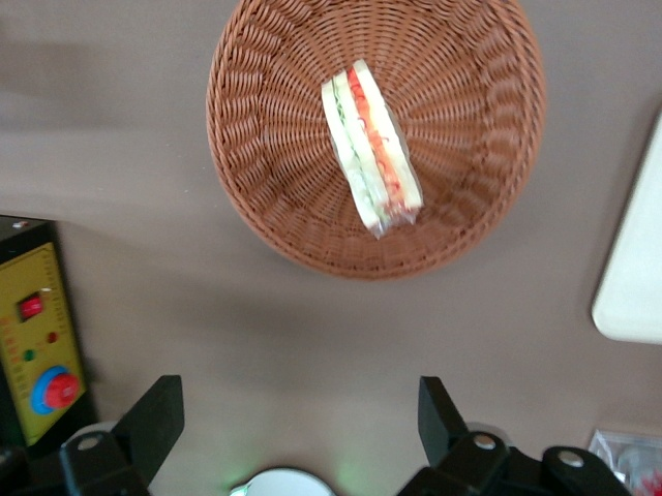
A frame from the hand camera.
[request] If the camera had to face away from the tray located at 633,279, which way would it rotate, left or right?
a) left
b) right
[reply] a
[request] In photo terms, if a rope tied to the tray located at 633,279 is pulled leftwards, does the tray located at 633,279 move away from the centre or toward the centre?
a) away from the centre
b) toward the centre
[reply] b
